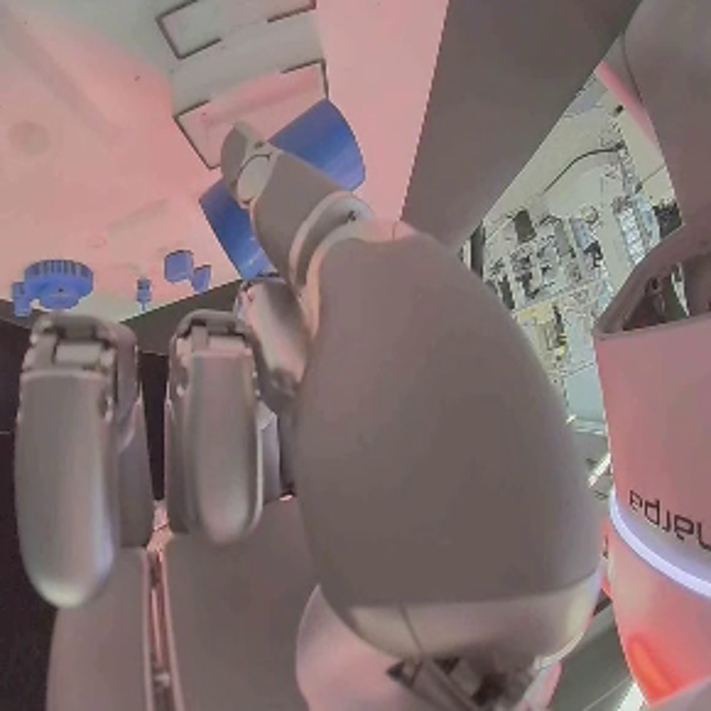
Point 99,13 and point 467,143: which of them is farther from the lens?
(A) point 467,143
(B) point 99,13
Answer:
A
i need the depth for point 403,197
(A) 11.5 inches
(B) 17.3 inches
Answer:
A
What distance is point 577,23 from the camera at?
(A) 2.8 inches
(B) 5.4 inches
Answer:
B
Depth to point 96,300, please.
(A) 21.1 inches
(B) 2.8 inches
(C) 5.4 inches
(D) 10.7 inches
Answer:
D
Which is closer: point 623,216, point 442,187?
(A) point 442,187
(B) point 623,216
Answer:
A
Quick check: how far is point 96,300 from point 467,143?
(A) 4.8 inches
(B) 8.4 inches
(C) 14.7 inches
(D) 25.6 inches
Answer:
C
